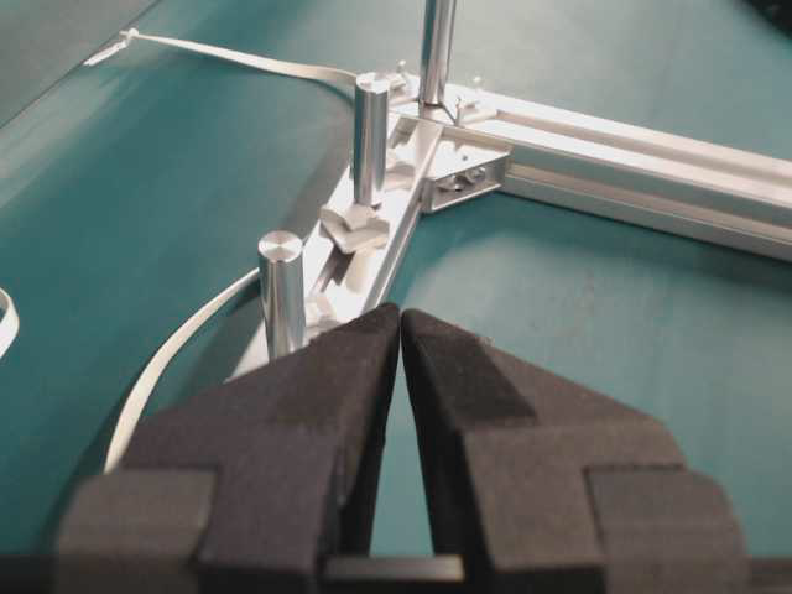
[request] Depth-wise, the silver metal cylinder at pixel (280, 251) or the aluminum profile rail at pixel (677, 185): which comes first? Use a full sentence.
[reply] For the silver metal cylinder at pixel (280, 251) versus the aluminum profile rail at pixel (677, 185), closer to the camera is the silver metal cylinder.
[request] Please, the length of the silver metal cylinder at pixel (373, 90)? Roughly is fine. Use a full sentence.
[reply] The true length of the silver metal cylinder at pixel (373, 90), not its pixel size, is 47 mm.
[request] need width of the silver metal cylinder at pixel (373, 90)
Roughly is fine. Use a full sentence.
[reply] For the silver metal cylinder at pixel (373, 90), the width is 11 mm.
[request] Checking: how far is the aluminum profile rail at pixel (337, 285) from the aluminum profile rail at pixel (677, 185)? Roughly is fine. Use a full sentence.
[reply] The segment joining the aluminum profile rail at pixel (337, 285) and the aluminum profile rail at pixel (677, 185) has a length of 145 mm.
